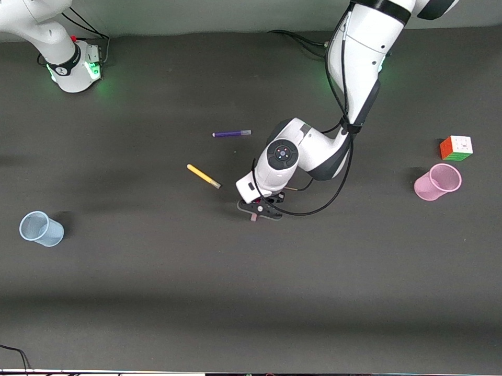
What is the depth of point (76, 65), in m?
1.178
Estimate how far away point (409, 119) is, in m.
1.169
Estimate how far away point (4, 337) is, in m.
0.979
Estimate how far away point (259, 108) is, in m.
1.213
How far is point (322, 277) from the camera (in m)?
1.001
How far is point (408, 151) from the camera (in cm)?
112.6
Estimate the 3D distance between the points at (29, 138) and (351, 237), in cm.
113.1
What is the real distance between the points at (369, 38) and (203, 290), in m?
0.755
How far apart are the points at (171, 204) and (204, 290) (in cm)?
28.8
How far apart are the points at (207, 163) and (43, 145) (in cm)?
58.1
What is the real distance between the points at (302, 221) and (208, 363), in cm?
49.5
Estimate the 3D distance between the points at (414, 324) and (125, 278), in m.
0.831
